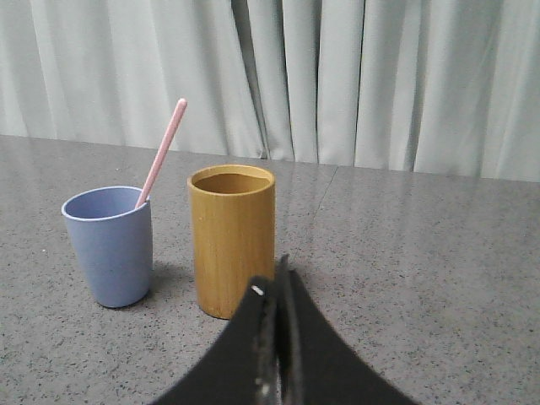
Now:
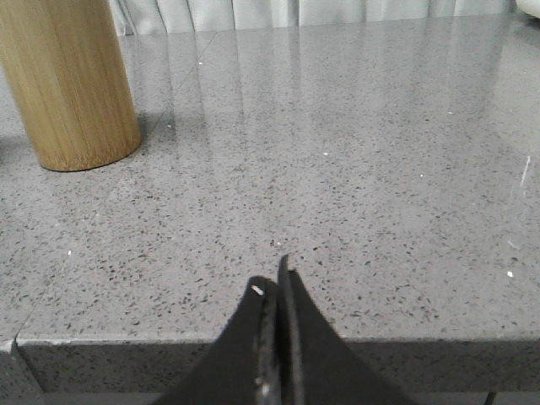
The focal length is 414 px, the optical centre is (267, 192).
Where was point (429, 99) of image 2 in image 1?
[536, 303]
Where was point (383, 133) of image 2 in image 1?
[486, 338]
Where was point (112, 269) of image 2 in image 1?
out of view
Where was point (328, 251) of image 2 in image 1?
out of view
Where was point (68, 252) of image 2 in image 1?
out of view
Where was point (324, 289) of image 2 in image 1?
out of view
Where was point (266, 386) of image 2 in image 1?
on the gripper
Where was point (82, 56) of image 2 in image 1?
[252, 249]
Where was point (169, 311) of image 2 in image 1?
out of view
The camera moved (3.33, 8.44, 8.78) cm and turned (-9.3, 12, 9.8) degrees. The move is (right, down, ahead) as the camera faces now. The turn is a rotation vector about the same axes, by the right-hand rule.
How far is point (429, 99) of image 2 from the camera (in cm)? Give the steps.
Same point in image 1: (536, 303)
Lens distortion: small
With the camera's turn undone = (536, 303) rotated by (9.3, -12, -9.8) degrees = (430, 191)
Shift in y = 191 - 99 = 92 px
Pixels from centre = 191 - 192 = -1 px
Depth = (focal length * move down - pixels from centre * move ahead) / shift = (414 * 8.44 - (-1) * 8.78) / 92 = (3494.16 - (-8.78)) / 92 = 3502.94 / 92 = 38.1 cm
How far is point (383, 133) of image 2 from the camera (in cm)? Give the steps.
Same point in image 1: (486, 338)
Lens distortion: small
With the camera's turn undone = (486, 338) rotated by (9.3, -12, -9.8) degrees = (393, 230)
Shift in y = 230 - 133 = 97 px
Pixels from centre = 230 - 192 = 38 px
Depth = (focal length * move down - pixels from centre * move ahead) / shift = (414 * 8.44 - 38 * 8.78) / 97 = (3494.16 - 333.64) / 97 = 3160.52 / 97 = 32.6 cm
